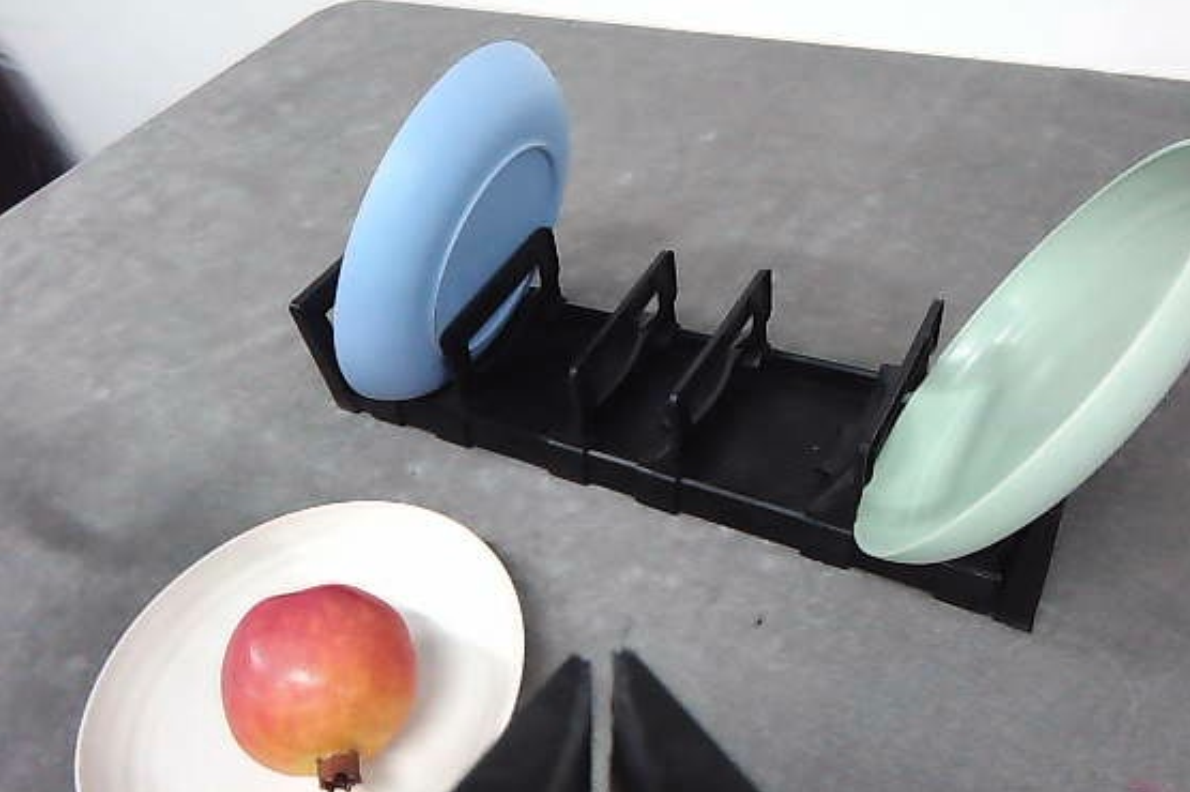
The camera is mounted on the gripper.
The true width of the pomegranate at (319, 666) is 0.08 meters.
